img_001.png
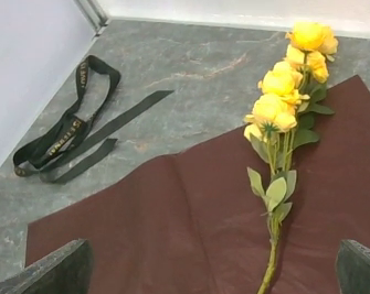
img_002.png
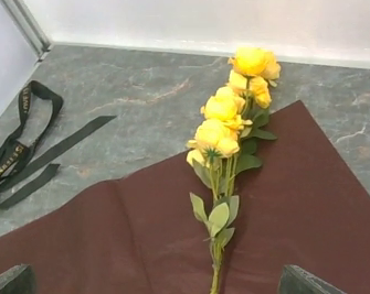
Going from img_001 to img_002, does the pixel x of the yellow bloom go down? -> yes
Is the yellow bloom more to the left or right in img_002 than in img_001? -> left
